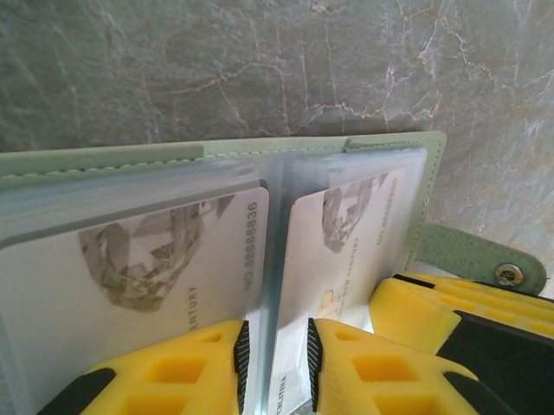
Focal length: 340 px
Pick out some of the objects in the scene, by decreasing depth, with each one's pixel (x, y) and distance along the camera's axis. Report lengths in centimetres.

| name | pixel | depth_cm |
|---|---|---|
| green card holder | [461, 254] | 14.9 |
| white plastic card | [344, 238] | 10.4 |
| white plastic card | [71, 303] | 5.8 |

